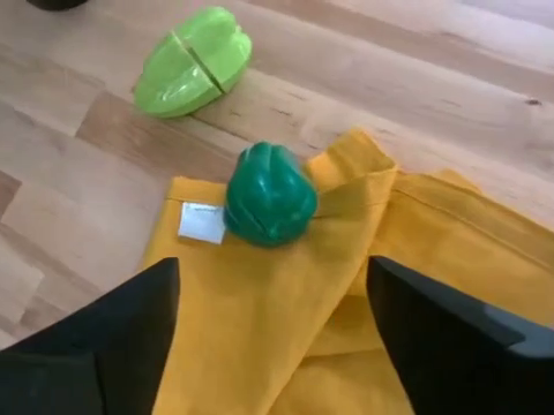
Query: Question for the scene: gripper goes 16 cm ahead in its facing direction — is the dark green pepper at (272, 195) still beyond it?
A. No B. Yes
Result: A
